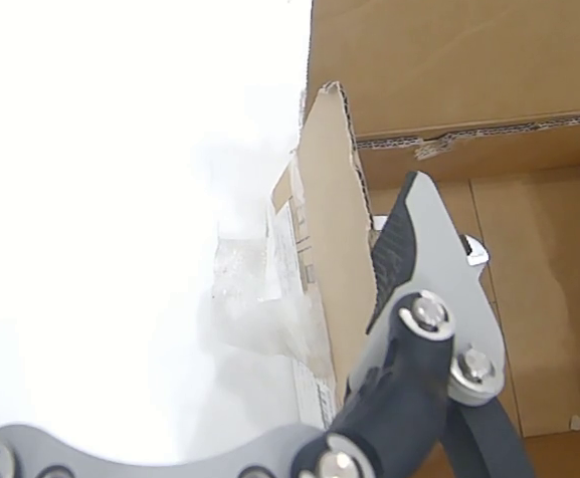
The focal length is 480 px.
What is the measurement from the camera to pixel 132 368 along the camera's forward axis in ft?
1.401

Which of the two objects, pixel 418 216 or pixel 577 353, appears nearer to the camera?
pixel 418 216

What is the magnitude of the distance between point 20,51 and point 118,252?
0.787 feet

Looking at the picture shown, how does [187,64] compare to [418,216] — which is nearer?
[418,216]

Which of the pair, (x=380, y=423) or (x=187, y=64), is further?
(x=187, y=64)

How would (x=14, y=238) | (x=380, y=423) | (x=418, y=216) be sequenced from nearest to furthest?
1. (x=380, y=423)
2. (x=418, y=216)
3. (x=14, y=238)

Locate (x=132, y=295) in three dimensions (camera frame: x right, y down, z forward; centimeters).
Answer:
(-14.1, 5.4, 43.4)

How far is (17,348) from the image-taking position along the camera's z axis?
1.341 ft

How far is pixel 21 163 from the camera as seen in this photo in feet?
1.387

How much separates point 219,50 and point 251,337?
0.282 m

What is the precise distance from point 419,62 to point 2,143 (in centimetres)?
38.2

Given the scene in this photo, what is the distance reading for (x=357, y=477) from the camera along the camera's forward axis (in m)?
0.070

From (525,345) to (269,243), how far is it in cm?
23.1

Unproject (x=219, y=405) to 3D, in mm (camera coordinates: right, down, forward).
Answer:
(-61, 143, 438)

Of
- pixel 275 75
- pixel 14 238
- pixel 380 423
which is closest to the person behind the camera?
pixel 380 423

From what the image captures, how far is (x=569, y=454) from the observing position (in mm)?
428

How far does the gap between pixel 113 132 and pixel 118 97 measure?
0.121 feet

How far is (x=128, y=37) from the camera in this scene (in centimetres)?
45.4

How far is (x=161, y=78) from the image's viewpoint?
45.7 centimetres

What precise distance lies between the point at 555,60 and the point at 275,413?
1.092 feet

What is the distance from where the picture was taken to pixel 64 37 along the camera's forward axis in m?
0.442

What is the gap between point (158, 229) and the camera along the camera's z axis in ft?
1.455

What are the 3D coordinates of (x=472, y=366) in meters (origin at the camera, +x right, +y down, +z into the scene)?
(0.031, 0.021, 0.097)
